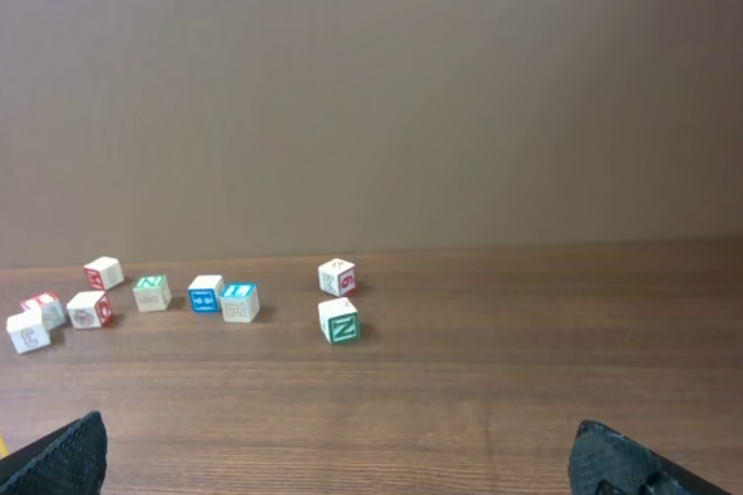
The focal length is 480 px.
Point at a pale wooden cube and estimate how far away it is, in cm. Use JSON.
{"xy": [91, 306], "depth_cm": 50.4}
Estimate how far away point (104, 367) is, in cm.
44.9
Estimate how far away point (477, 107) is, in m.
0.557
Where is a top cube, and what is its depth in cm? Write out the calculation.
Position in the image: (338, 272)
Edges: (318, 277), (355, 277)
Span in pixels = 355 − 318 = 37 px
Real span ≈ 4.1 cm
Depth = focal length × real span ÷ span in pixels = 480 × 4.1 ÷ 37 = 53.2 cm
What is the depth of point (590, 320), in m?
0.457
